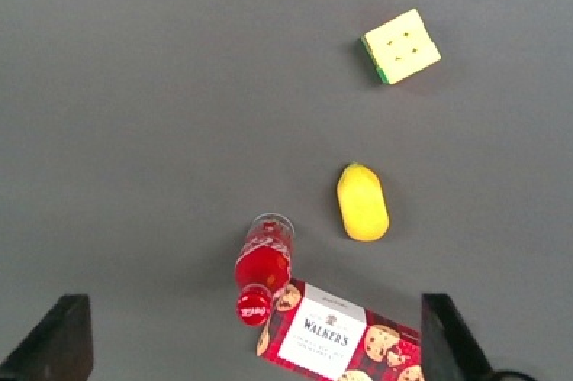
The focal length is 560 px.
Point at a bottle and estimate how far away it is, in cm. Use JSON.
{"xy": [264, 262], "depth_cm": 49.7}
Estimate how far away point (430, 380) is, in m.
0.123
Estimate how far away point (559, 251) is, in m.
0.622
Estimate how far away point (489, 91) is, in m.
0.609
